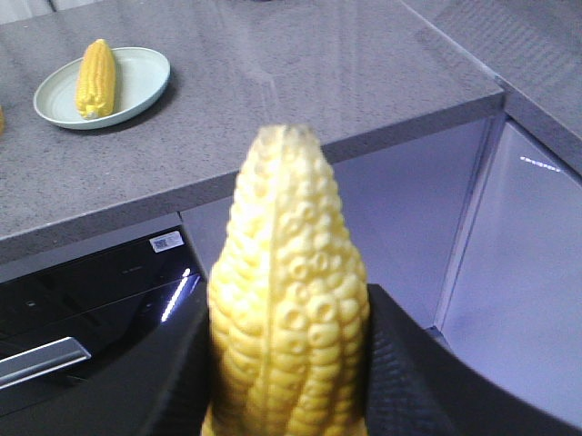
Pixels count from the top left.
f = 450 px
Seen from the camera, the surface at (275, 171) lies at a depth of 0.096 meters.
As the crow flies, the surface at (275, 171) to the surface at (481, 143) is 0.688 meters.
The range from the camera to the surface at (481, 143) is 0.709 meters.
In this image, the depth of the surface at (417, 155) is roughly 0.702 meters.
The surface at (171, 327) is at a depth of 0.092 meters.
